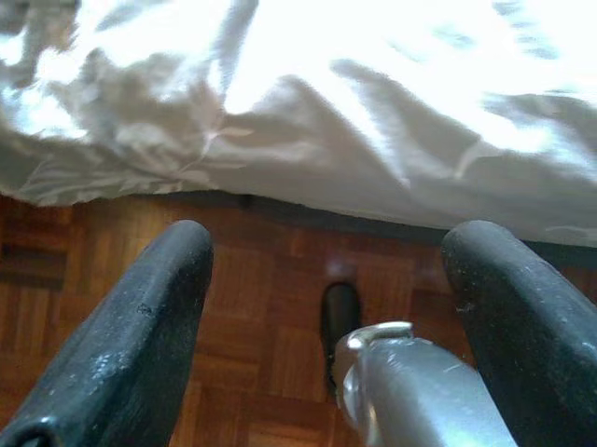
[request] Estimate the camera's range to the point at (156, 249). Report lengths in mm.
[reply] Around 82 mm.
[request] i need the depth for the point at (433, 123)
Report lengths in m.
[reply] Around 0.226 m.
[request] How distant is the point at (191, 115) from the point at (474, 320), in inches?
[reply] Around 8.2 in.
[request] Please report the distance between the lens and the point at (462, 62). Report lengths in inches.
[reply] Around 8.7 in.
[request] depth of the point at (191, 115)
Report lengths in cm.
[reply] Around 23.9 cm.
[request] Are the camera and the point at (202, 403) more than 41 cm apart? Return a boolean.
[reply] True
